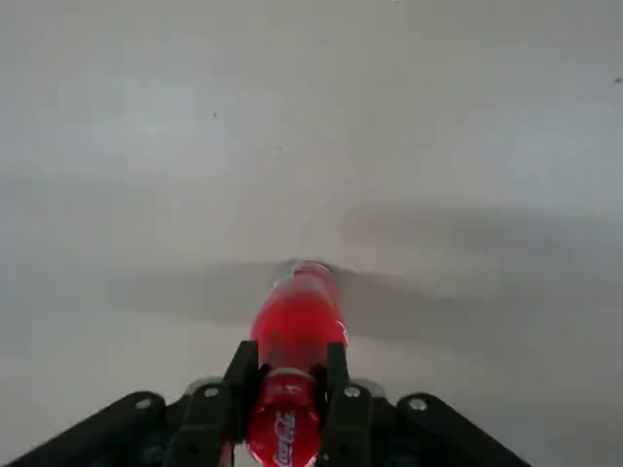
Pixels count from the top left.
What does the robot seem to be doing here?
Gripping a red Coca-Cola bottle

Can you estimate how far the spot seen at column 291, row 341 is from the surface at column 21, row 437? Report lengths in inches. Round it. Leave out the unit.
14

Please compare the surface at column 534, row 116 and the spot seen at column 291, row 341 and say which is nearer to the camera.
spot seen at column 291, row 341

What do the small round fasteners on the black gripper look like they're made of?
Shiny metal

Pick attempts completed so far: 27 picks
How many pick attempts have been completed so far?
27 picks

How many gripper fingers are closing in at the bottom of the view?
There are two gripper fingers.

